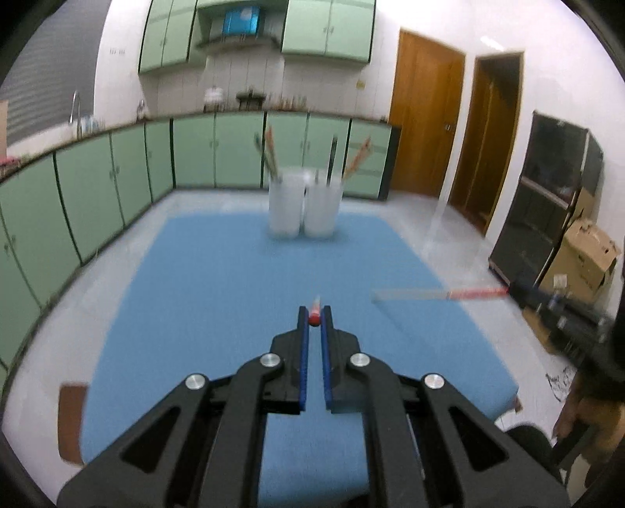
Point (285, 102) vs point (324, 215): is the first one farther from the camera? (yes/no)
Yes
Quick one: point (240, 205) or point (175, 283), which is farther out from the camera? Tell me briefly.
Point (240, 205) is more distant.
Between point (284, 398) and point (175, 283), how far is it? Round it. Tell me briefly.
Estimated: 0.4 metres.
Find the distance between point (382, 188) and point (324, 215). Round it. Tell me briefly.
My estimate is 1.9 metres.
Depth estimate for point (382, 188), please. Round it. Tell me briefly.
2.2 metres, roughly.
